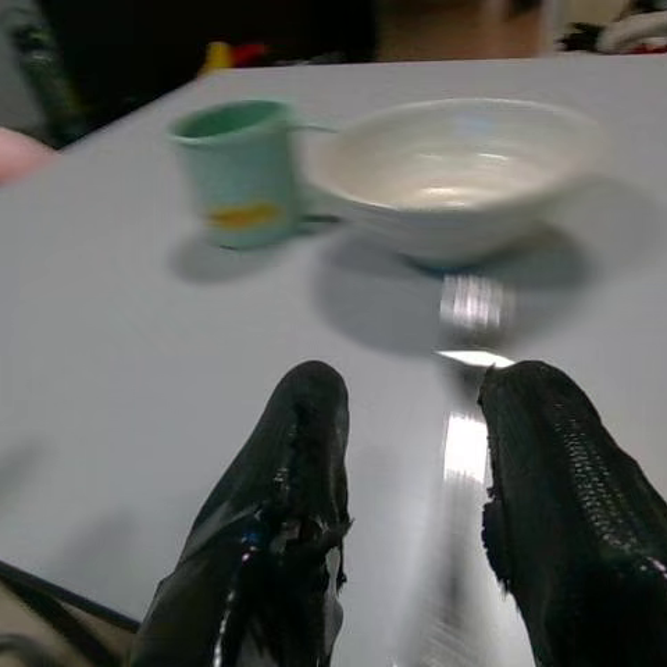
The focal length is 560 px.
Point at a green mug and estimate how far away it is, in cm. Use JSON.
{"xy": [238, 152], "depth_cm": 35.9}
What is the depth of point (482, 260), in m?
0.348
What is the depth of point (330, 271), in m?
0.365
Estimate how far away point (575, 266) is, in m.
0.332
